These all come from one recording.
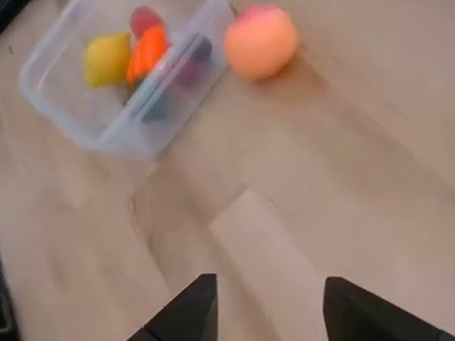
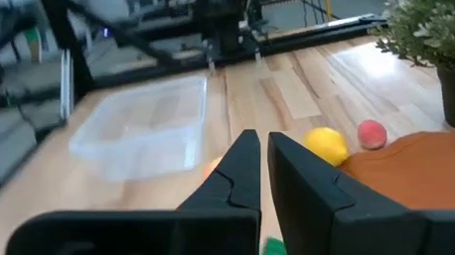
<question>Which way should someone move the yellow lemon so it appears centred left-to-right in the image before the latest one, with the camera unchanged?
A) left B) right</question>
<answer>B)</answer>
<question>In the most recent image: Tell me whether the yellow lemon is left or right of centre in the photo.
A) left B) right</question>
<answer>B)</answer>
